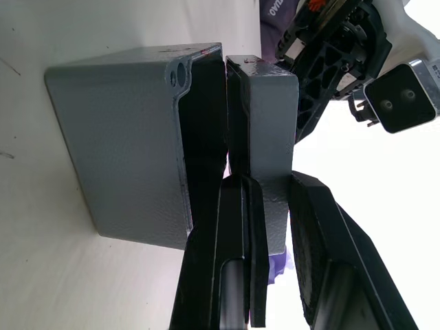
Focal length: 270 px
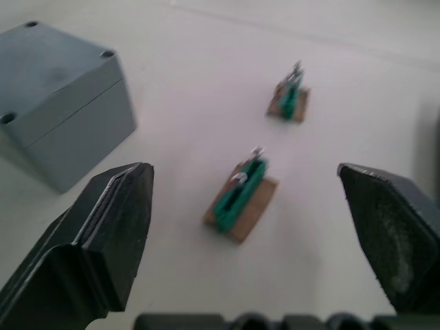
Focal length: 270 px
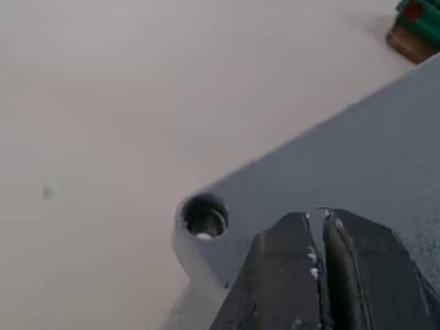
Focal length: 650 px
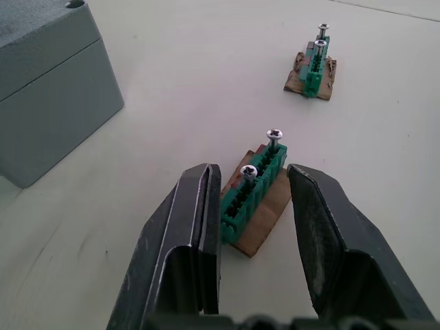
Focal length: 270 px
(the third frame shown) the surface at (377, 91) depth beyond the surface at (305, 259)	4.5 cm
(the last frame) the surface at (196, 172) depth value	8.9 cm
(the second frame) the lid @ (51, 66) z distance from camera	13.5 cm
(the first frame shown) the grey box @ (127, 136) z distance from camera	8.2 cm
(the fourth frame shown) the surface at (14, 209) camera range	11.9 cm
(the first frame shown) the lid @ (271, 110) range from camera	8.3 cm
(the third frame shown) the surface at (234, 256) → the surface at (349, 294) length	3.6 cm
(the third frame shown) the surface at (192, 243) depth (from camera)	10.7 cm
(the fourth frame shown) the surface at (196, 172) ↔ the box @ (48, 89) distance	7.6 cm
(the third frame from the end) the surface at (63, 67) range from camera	13.5 cm
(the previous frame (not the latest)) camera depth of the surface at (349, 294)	7.3 cm
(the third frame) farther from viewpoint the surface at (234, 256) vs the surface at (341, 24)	the surface at (341, 24)
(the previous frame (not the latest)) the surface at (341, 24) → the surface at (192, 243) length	16.0 cm
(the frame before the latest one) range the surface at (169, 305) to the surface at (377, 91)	7.1 cm
